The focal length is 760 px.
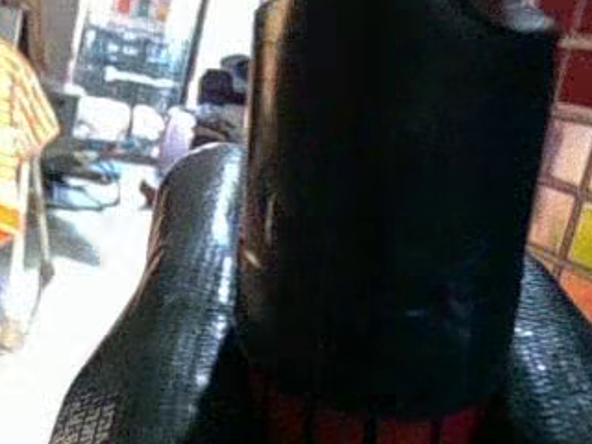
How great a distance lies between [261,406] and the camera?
61 millimetres

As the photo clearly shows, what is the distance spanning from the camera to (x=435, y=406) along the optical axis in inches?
2.25

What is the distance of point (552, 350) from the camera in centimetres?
6.2

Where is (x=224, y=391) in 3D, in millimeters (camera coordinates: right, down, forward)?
(-6, 13, 60)

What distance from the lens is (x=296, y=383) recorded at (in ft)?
0.191

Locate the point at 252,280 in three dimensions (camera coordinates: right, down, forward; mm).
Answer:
(-3, 5, 59)

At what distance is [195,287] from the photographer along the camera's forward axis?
66mm

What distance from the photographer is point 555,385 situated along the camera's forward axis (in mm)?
59

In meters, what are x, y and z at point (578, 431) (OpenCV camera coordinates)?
(0.021, 0.015, 0.056)

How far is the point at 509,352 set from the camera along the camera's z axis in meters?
0.061

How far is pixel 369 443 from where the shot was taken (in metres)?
0.058

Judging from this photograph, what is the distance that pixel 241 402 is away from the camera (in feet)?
0.198
